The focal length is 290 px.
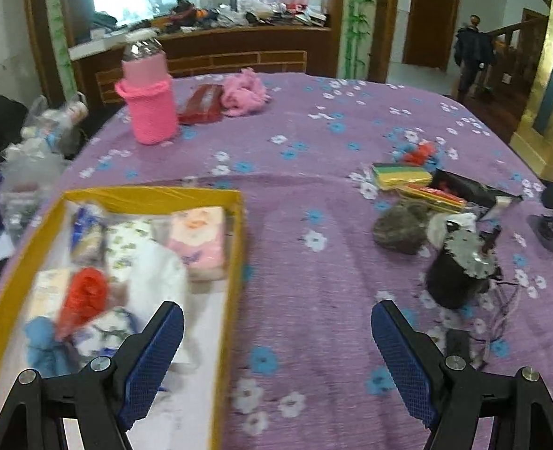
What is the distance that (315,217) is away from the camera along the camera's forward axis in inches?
12.77

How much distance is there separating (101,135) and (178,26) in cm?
83.4

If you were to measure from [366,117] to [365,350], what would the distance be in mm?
444

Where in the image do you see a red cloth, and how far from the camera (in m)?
(83,298), 0.200 m

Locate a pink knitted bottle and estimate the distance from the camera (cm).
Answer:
[149, 102], 38.8 cm

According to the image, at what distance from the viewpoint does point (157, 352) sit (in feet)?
0.273

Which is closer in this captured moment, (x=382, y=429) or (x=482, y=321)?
(x=382, y=429)

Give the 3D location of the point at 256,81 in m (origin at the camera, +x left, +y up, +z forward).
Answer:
(0.043, 0.305, 0.572)

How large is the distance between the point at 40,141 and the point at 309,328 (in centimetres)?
110.3

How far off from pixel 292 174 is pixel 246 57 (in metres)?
0.912

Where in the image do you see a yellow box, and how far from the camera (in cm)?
(233, 282), 22.9 cm

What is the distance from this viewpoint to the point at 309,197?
0.346 m

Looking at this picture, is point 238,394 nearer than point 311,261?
Yes

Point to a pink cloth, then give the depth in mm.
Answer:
(245,90), 512 mm

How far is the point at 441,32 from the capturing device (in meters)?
3.237

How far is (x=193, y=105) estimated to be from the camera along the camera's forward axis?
505mm

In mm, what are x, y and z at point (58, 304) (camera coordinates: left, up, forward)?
(204, -74, 211)

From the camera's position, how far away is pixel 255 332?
0.230 meters

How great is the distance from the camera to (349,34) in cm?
112.3

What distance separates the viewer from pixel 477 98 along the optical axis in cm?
249.4
